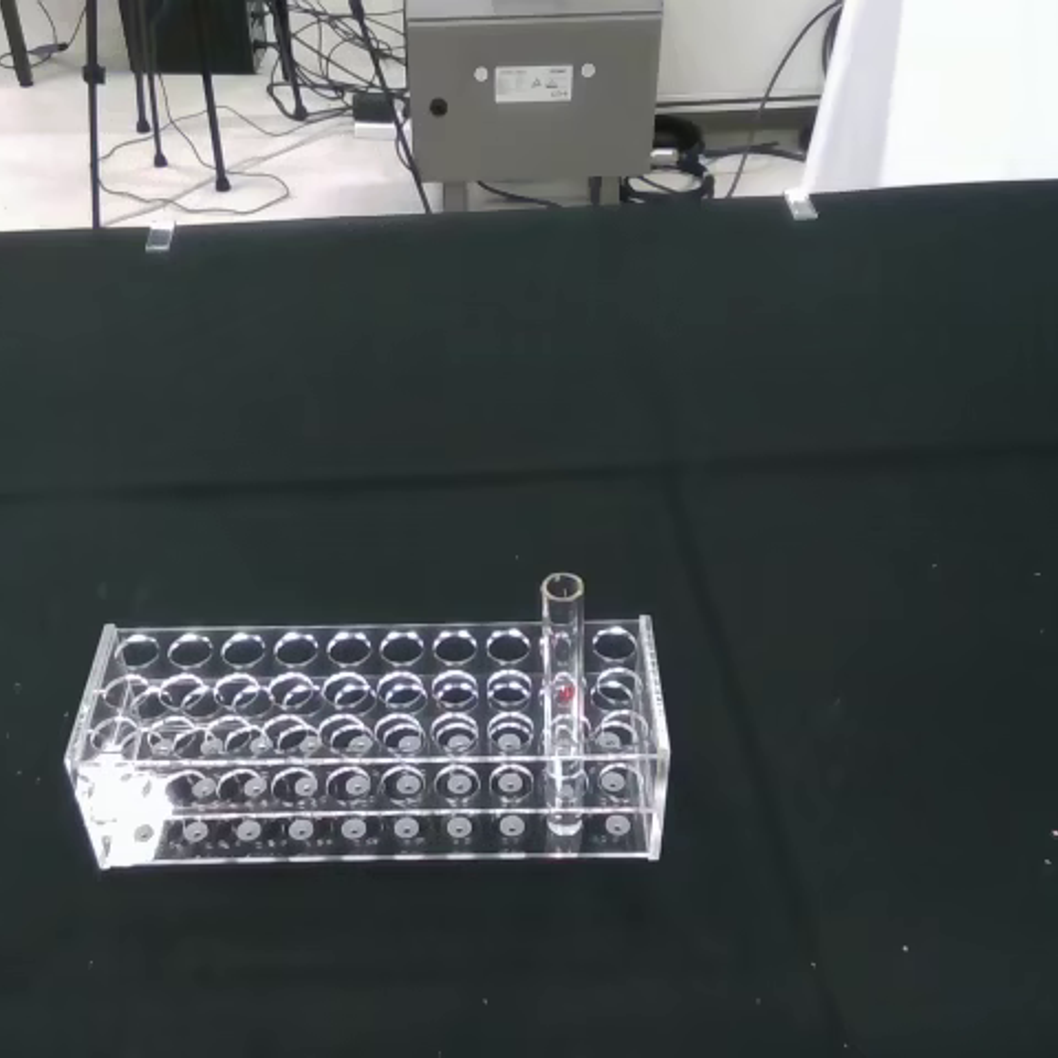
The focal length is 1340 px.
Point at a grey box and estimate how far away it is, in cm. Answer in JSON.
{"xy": [532, 89], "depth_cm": 196.8}
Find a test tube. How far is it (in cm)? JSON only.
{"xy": [565, 702], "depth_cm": 54.9}
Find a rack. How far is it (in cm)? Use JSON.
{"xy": [366, 748], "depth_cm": 59.0}
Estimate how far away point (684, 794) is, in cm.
62.1
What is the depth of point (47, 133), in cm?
275.2
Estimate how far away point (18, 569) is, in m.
0.748
